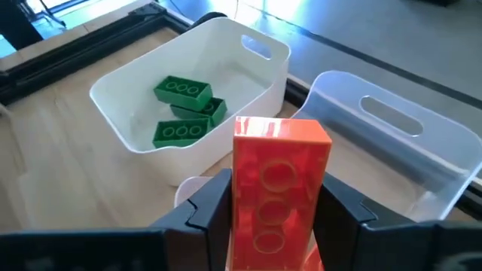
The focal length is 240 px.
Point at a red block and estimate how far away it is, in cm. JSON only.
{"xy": [280, 181], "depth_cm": 8.0}
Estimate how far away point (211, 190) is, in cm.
8.1
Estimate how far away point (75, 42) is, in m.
0.46
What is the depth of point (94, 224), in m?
0.25
